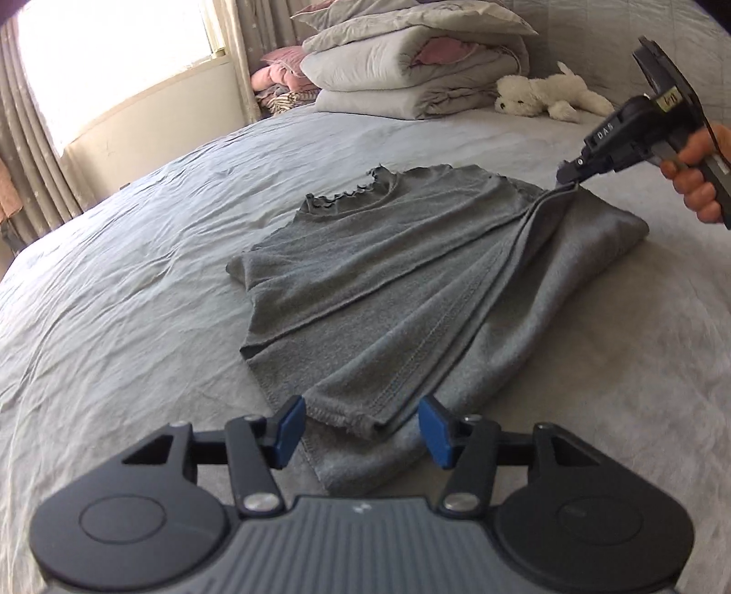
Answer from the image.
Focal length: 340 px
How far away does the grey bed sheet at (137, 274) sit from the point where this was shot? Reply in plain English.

The picture puts the grey bed sheet at (137, 274) at a depth of 16.3 in.

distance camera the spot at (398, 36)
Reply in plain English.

The estimated depth of the spot at (398, 36) from the camera is 24.1 in.

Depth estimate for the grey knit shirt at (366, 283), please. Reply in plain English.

As far as I can tell, the grey knit shirt at (366, 283) is 10.8 in from the camera.

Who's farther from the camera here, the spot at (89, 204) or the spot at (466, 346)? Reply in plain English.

Of the spot at (89, 204) and the spot at (466, 346), the one farther from the camera is the spot at (89, 204).

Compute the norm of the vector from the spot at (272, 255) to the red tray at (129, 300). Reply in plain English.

I can't spot any red tray.

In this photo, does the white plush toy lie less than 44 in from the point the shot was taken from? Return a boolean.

True

